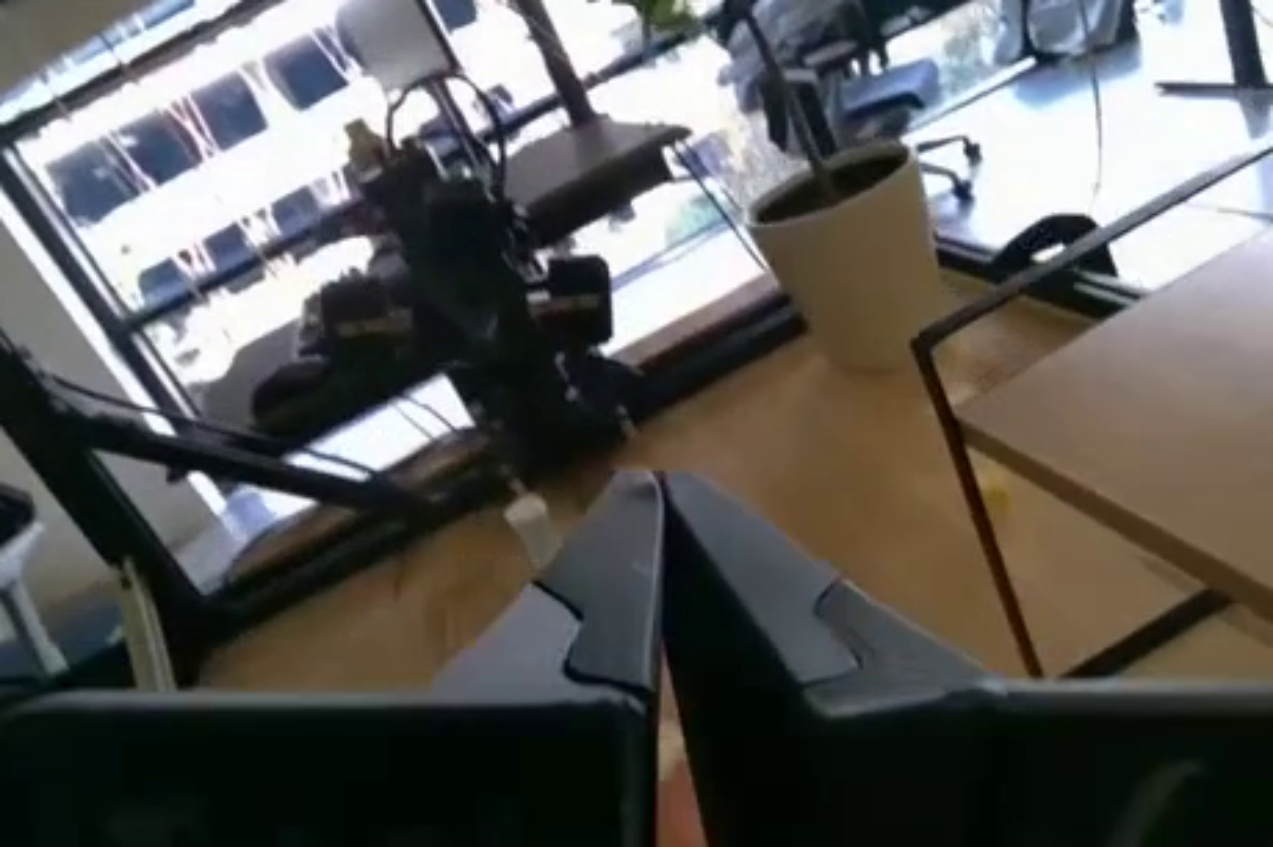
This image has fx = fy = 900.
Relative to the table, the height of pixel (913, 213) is 10.1 centimeters.
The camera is 34.1 centimeters above the table.
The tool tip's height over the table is 28.3 centimeters.
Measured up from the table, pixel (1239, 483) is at 15.3 centimeters.
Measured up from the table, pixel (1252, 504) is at 15.3 centimeters.
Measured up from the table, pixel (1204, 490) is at 15.3 centimeters.
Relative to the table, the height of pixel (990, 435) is 15.2 centimeters.
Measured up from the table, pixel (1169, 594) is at 0.0 centimeters.
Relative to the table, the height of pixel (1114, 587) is 0.0 centimeters.
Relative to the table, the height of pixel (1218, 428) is 15.2 centimeters.
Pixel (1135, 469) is 15.3 centimeters above the table.
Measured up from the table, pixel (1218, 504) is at 15.3 centimeters.
